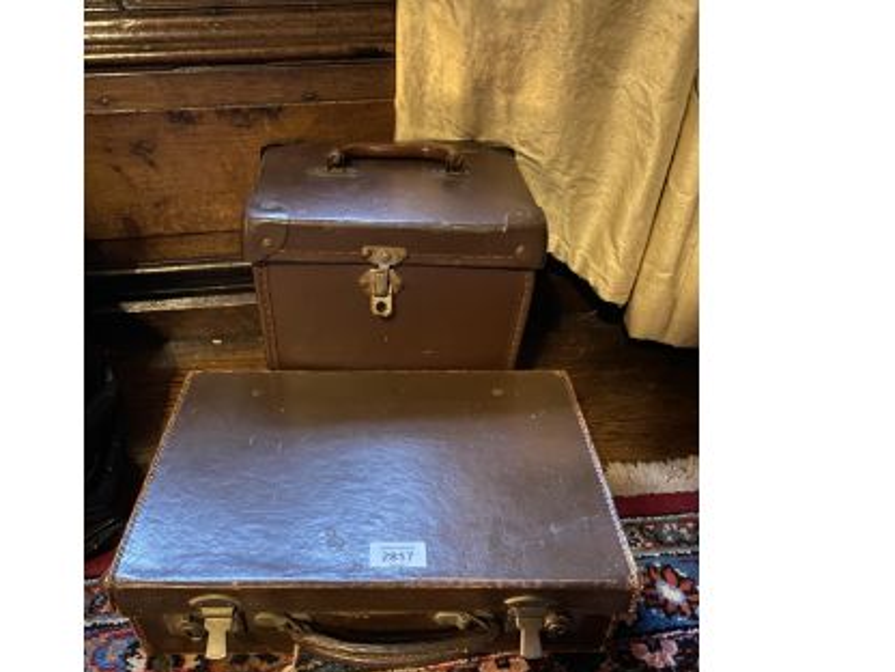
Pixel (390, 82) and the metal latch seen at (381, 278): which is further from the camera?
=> Pixel (390, 82), it's more distant.
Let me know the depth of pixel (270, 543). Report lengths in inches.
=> 30.4 inches.
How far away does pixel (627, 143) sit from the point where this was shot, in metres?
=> The depth is 1.076 metres.
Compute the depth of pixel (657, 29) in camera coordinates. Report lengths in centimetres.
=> 99.6 centimetres, roughly.
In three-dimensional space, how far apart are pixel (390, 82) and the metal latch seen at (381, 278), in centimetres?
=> Around 31.6 centimetres.
